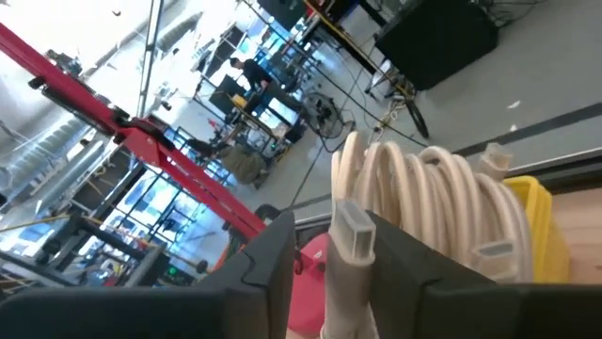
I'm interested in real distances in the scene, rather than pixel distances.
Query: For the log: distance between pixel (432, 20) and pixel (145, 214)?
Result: Approximately 4.42 m
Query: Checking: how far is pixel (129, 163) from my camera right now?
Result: Approximately 4.63 m
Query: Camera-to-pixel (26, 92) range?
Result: Approximately 3.45 m
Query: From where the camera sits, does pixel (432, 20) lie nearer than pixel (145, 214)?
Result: Yes
